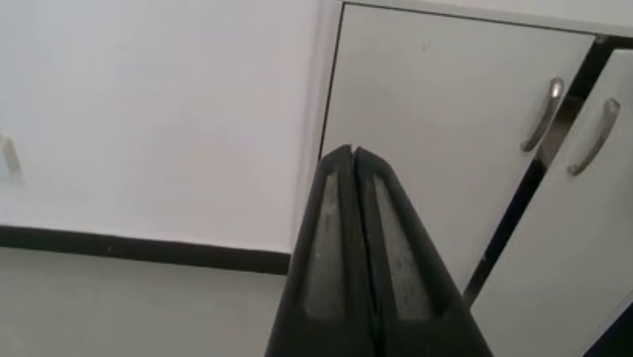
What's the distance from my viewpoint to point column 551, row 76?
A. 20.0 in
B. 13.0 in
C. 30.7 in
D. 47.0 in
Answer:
A. 20.0 in
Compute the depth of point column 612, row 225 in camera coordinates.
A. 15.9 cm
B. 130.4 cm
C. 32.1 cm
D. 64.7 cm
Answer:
D. 64.7 cm
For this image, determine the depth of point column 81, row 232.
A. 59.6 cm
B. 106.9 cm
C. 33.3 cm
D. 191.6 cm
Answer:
B. 106.9 cm
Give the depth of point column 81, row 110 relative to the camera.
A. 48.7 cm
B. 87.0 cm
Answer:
B. 87.0 cm
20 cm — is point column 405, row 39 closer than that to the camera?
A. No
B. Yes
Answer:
A. No
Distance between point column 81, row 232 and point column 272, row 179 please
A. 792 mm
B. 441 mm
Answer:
B. 441 mm
